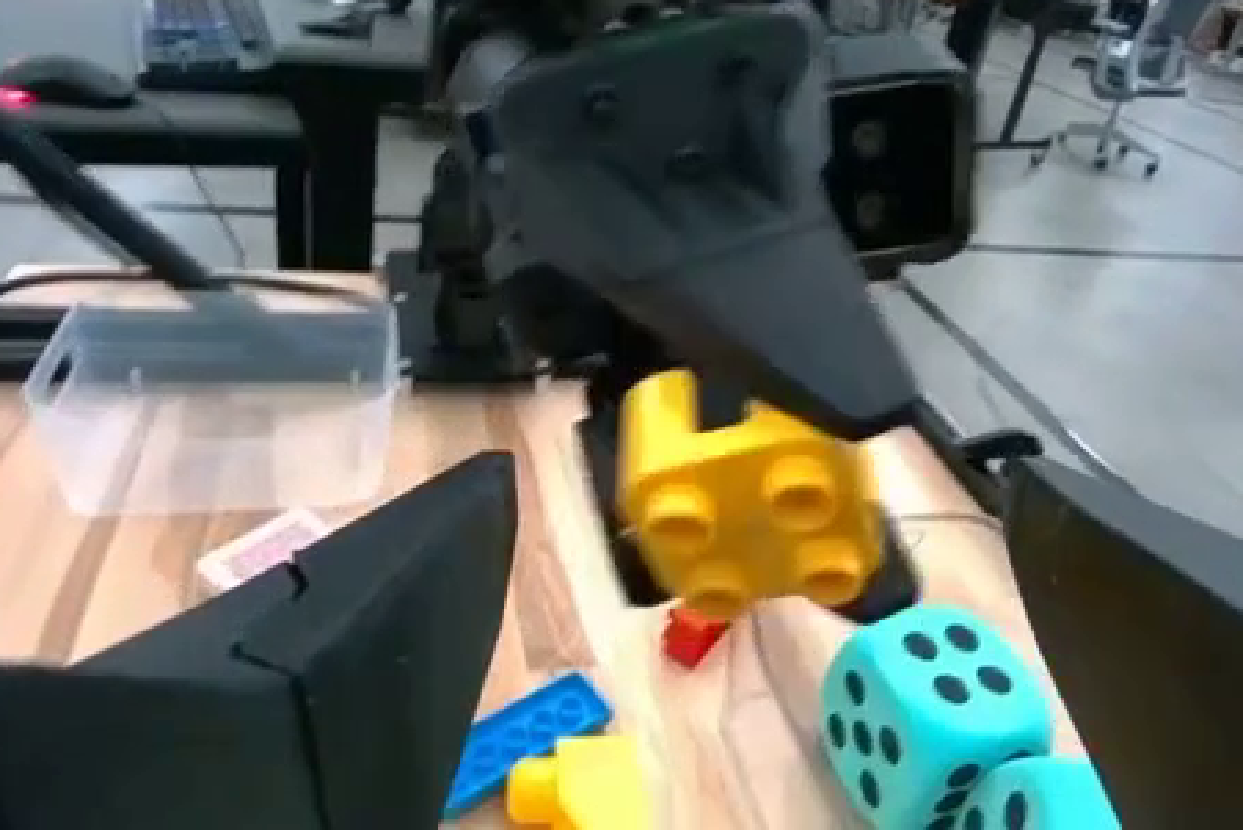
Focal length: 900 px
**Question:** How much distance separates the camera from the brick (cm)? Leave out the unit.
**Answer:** 11.9

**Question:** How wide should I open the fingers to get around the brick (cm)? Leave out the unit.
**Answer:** 3.6

